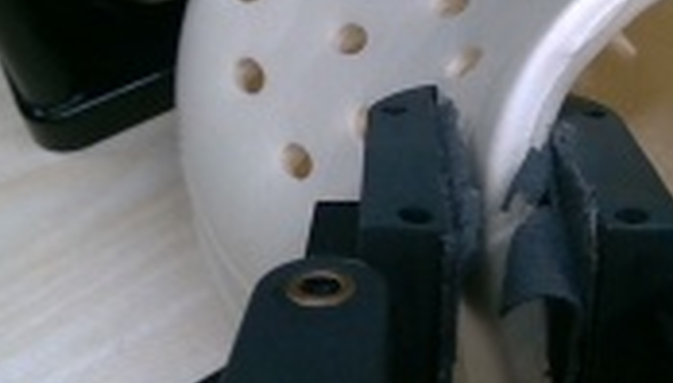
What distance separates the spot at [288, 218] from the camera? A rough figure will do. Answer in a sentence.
The camera sees the spot at [288, 218] at a depth of 151 millimeters.
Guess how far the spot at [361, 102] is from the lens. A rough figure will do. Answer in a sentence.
The distance between the lens and the spot at [361, 102] is 154 millimeters.
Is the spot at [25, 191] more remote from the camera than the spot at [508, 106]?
yes
